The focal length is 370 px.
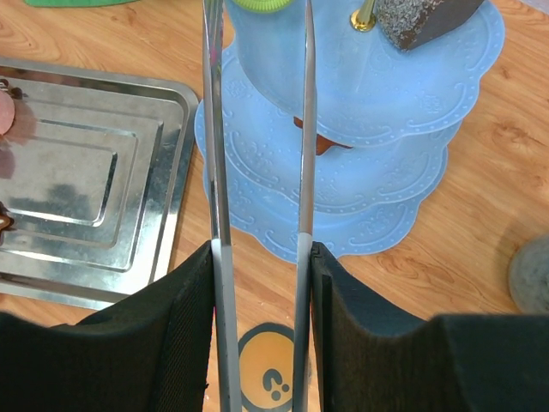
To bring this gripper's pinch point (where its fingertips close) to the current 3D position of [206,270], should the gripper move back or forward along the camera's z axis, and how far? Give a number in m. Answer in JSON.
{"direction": "back", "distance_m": 0.037}

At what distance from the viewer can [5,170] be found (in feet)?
1.381

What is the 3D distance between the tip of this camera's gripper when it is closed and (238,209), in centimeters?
24.2

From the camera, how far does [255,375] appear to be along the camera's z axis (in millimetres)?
377

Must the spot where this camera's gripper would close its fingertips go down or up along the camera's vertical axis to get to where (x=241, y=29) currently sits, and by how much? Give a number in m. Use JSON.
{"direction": "up", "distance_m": 0.115}

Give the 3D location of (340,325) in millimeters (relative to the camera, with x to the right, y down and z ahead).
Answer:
(12, 22, 68)

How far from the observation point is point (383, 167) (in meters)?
0.290

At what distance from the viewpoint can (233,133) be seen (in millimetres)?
292

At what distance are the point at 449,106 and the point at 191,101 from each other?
0.951ft

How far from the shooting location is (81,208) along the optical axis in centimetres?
41.0

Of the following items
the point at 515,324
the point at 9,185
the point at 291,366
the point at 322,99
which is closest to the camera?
the point at 515,324

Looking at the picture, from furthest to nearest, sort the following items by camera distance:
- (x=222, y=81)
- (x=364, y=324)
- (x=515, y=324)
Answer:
1. (x=222, y=81)
2. (x=364, y=324)
3. (x=515, y=324)

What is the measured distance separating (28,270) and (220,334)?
37.5 centimetres

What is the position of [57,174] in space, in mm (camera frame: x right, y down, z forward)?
(-244, -35, 417)

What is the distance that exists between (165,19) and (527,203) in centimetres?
45.9

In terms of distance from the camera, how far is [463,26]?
0.207 meters

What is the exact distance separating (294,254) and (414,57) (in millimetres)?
225

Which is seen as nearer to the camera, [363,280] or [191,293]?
[191,293]

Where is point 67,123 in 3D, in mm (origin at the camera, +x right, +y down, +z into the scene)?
(-238, -95, 425)

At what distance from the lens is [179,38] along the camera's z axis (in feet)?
1.421

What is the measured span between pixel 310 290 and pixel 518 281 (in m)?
0.302

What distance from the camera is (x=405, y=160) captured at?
0.947 ft

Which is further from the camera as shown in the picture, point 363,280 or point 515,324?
point 363,280

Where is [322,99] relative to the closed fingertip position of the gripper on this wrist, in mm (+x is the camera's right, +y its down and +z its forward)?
(30, -78, 55)

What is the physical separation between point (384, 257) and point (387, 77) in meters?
0.230

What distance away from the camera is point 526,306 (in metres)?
0.334

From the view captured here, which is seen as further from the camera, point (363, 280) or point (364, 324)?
point (363, 280)
